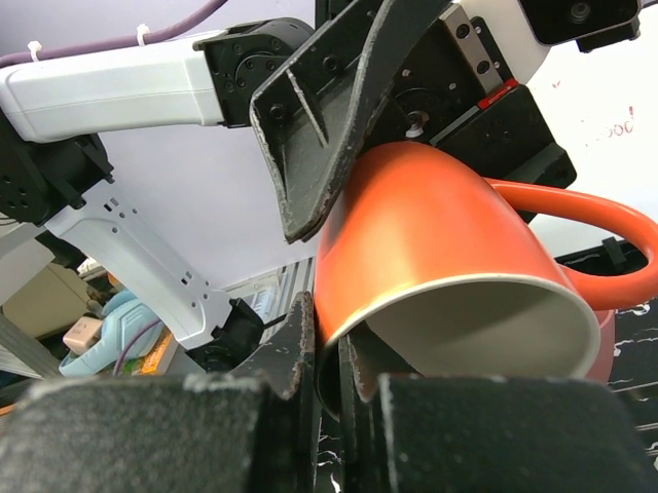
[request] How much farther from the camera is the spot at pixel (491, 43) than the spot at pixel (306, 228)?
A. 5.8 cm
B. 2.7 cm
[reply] A. 5.8 cm
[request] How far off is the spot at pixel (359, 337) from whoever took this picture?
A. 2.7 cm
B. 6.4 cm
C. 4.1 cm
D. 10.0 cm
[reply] D. 10.0 cm
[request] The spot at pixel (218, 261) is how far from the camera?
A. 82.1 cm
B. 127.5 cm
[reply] A. 82.1 cm
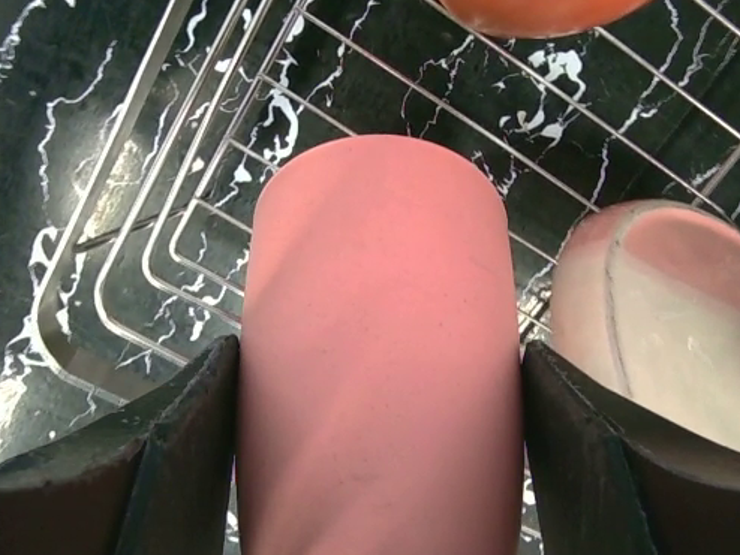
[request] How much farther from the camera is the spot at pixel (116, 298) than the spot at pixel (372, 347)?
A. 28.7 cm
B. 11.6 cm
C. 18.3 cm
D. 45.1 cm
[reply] C. 18.3 cm
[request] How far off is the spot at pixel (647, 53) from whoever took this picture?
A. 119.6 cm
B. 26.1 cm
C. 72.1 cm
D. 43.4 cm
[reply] B. 26.1 cm
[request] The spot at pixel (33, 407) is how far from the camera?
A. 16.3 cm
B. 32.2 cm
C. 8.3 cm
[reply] B. 32.2 cm
